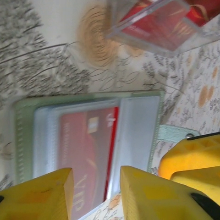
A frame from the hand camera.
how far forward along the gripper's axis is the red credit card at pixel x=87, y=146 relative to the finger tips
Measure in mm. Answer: 31 millimetres.
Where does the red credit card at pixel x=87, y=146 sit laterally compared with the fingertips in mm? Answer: Left: 6 millimetres.
